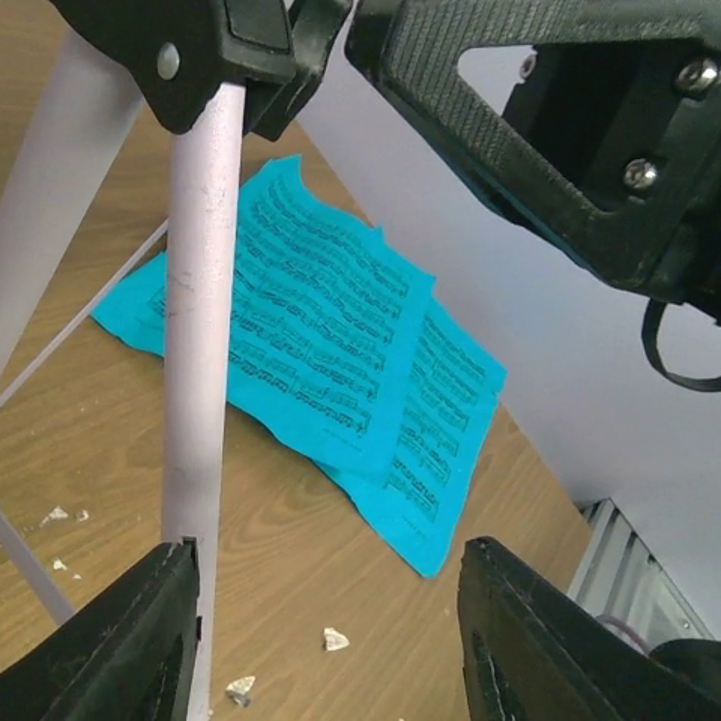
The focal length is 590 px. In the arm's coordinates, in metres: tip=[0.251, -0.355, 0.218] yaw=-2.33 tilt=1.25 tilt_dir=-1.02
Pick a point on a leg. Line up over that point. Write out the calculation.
Leg: pixel (203, 181)
Going straight down, the gripper lands: below the image
Error right in the image ≈ -0.040 m
Error up in the image ≈ 0.056 m
Image right, in the arm's axes = (cos(yaw), sin(yaw)) = (cos(-2.33), sin(-2.33)) = (-0.688, -0.725)
Image up, in the arm's axes = (-sin(yaw), cos(yaw)) = (0.725, -0.688)
Move = error right × image right + error up × image up = -0.040 × (-0.688, -0.725) + 0.056 × (0.725, -0.688) = (0.068, -0.010) m
Goal = tip + move = (0.251, -0.355) + (0.068, -0.010) = (0.319, -0.365) m
Length of the move = √(0.068² + (-0.010)²) = 0.069 m
Lined up before the move (within 0.02 m)? 0.069 ≥ 0.02, so no
